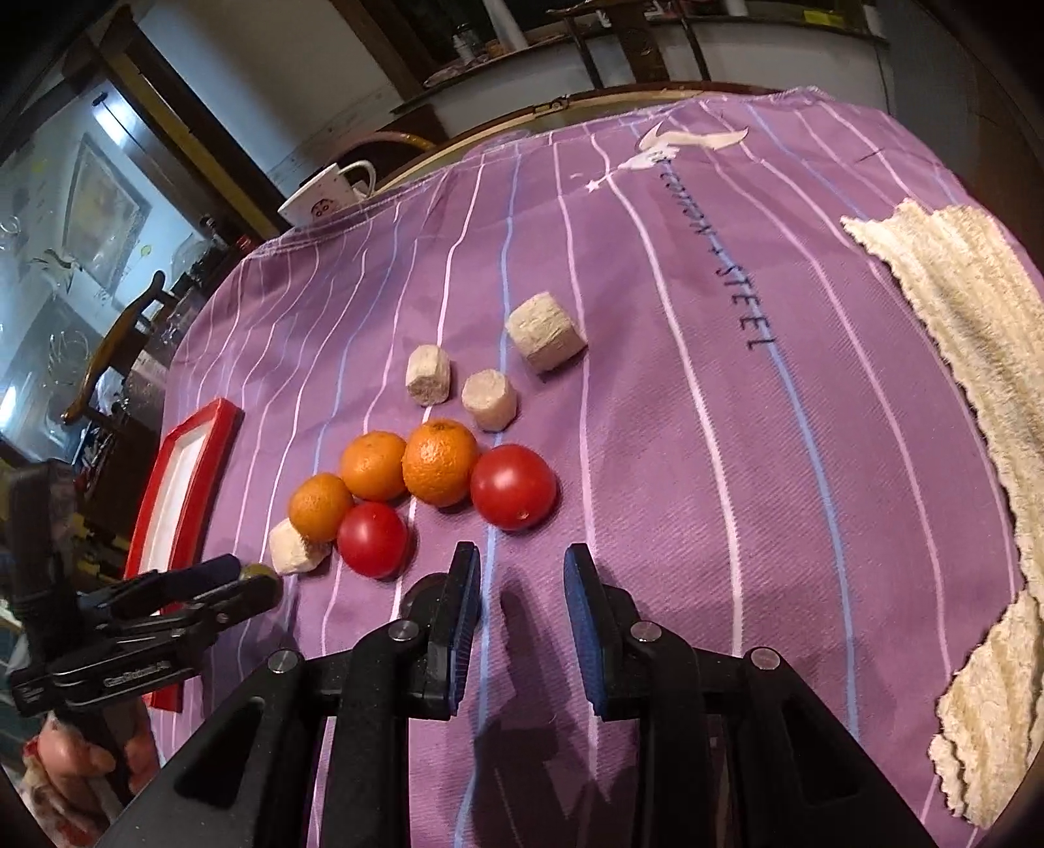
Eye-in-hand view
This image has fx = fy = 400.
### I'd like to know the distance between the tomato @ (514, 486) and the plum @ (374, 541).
Measured point to point, the tomato and the plum are 0.064 m apart.

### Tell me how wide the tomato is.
From the image, the width of the tomato is estimated at 0.034 m.

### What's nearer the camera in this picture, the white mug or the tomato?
Of the white mug and the tomato, the shallower in depth is the tomato.

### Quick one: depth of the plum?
The z-distance from the camera to the plum is 0.154 m.

